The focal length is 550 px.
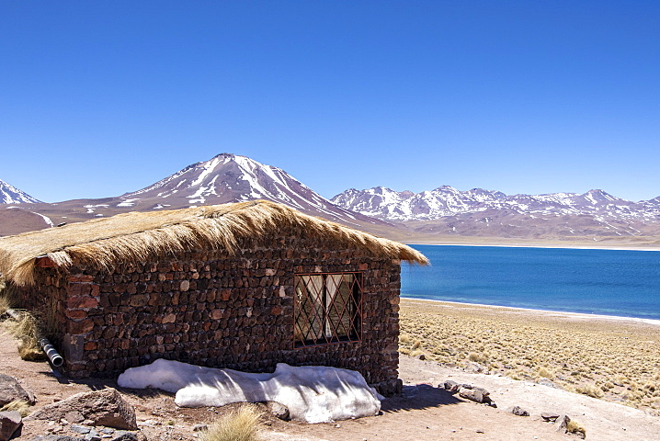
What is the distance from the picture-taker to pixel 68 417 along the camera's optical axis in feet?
19.0

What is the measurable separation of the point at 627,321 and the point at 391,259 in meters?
28.1

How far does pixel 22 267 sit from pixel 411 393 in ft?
24.6

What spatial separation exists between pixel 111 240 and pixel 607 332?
25.7 metres

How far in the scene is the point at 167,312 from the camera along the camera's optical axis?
8734 mm

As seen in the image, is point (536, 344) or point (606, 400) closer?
point (606, 400)

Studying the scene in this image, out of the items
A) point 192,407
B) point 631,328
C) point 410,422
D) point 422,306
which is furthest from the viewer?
point 422,306

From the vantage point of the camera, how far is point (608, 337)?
78.2ft

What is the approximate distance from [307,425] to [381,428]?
1248 mm

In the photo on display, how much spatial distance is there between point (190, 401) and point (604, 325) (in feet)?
93.4

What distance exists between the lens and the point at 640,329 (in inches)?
1137

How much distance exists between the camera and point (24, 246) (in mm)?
10858

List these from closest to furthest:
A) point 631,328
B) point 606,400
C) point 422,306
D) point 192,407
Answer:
point 192,407 → point 606,400 → point 631,328 → point 422,306

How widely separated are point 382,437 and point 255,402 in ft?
6.63

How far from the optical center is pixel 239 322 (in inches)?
369

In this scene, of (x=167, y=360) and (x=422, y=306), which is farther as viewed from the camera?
(x=422, y=306)

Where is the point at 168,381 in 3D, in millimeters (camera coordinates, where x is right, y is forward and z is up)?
(-2352, 8145, -2375)

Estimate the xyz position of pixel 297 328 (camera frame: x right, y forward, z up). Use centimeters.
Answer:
(-59, 1017, -201)

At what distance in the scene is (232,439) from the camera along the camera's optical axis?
216 inches

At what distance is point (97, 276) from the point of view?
26.7ft

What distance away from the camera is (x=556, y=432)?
31.8 feet

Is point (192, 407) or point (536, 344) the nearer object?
point (192, 407)

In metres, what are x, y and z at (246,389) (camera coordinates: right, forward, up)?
(-1.28, 8.52, -2.62)
